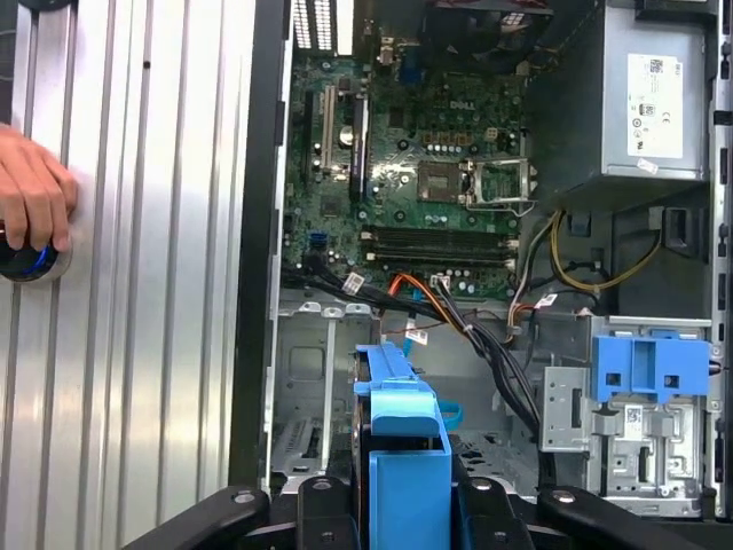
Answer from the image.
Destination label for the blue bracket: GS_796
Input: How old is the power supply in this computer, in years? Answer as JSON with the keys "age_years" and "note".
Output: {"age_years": null, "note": "The photo can't tell me how old the power supply is."}
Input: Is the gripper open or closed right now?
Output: The gripper looks closed around a blue plastic part.
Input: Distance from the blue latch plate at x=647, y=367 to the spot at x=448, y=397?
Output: roughly 20.6 cm
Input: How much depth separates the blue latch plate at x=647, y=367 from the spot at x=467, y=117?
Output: roughly 15.4 cm
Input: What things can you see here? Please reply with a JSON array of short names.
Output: ["green motherboard", "power supply", "computer case", "memory slots", "cooling fan", "cables", "blue plastic bracket", "blue latch", "ridged metal surface", "human hand", "black gripper fingers"]
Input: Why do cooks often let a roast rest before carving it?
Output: Resting helps the meat hold on to its juices when it is sliced.
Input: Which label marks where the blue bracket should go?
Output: GS_796
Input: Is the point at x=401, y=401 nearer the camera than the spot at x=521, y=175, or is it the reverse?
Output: the point at x=401, y=401
